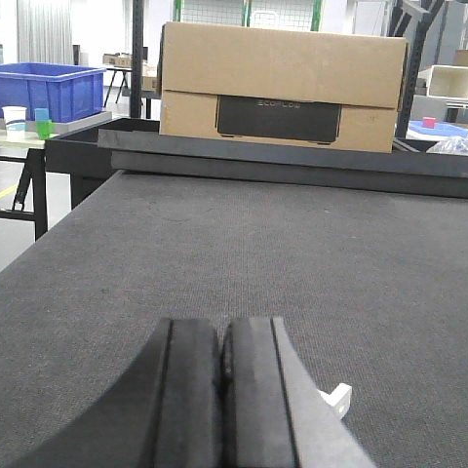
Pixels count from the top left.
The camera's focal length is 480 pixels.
How about the cardboard box at (x=319, y=90), does it exceed 0.09 m across? Yes or no? -> yes
Give the 3D distance separating the blue bin at (x=70, y=90) and the cardboard box at (x=319, y=90). In m, please. -> Roughly 0.96 m.
how long is the cardboard box at (x=319, y=90) actually, not in the image
In m, please. -> Roughly 0.47 m.
closer to camera: the white cup at (x=14, y=114) or the cardboard box at (x=319, y=90)? -> Pretty sure it's the cardboard box.
